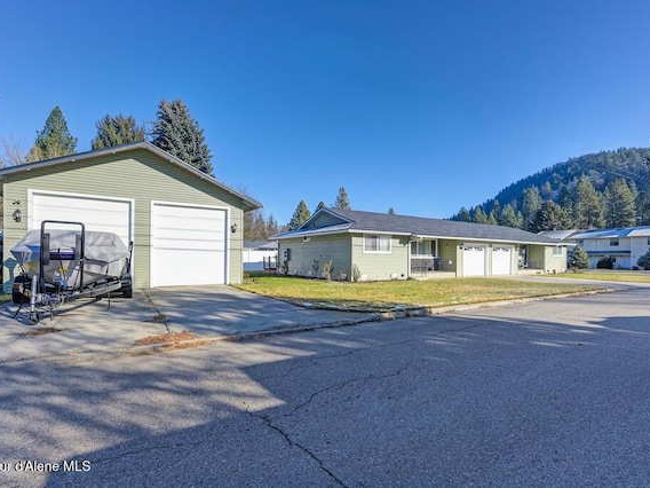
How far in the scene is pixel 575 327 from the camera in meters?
7.17

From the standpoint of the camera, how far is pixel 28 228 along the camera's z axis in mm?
11457

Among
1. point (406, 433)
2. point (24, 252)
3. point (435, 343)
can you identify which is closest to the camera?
point (406, 433)

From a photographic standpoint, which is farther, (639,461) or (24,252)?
(24,252)

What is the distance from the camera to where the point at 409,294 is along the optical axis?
11882 mm

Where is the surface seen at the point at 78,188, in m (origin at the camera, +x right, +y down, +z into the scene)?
(-8.15, -1.84, 12.20)

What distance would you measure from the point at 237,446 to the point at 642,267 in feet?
158

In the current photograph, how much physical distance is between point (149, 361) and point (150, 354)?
1.22 ft

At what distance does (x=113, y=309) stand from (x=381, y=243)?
13.5 m

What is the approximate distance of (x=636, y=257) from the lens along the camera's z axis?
38151 millimetres

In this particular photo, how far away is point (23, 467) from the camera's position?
2542mm

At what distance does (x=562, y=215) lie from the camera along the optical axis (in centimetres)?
5414

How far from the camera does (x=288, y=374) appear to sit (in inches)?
174

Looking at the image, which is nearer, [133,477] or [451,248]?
[133,477]

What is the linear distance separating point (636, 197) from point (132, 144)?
88179 mm

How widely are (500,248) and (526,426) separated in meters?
24.2

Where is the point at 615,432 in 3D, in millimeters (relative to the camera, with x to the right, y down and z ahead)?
(2381, 1545, 2874)

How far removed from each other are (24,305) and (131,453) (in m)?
8.49

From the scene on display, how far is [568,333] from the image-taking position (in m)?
6.55

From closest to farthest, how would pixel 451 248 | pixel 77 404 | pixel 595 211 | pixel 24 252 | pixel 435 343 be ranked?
1. pixel 77 404
2. pixel 435 343
3. pixel 24 252
4. pixel 451 248
5. pixel 595 211

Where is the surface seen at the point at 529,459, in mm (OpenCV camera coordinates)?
(1450, 1530, 2504)

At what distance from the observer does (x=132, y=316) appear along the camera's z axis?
7.69 metres

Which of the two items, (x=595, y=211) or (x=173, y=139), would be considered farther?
(x=595, y=211)
